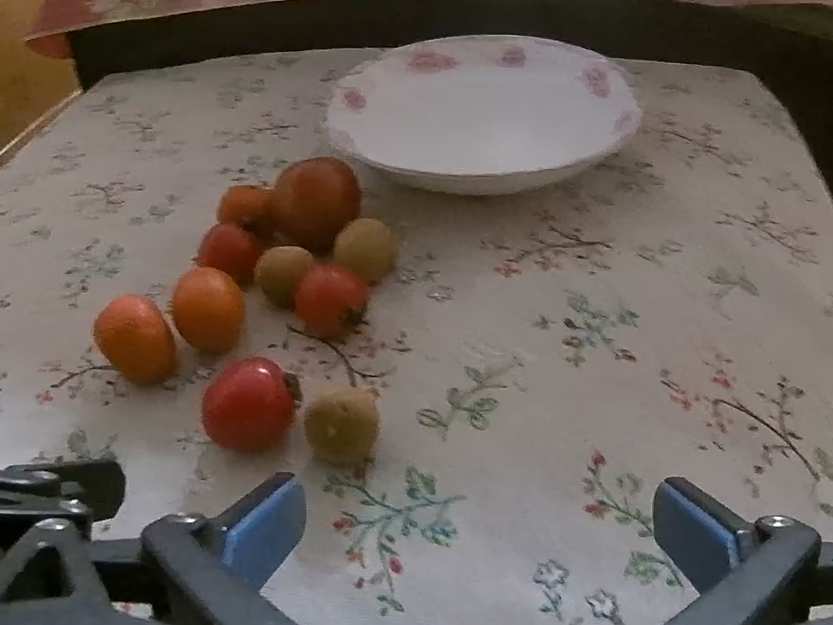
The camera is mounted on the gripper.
### Give your best guess for how wide the small brown fruit @ (343, 415) is.
25 millimetres

### The orange @ (131, 330) from the white bowl @ (461, 114), distance?
233 millimetres

### For the white bowl and the small brown fruit @ (343, 415), which is farther from the camera?
the white bowl

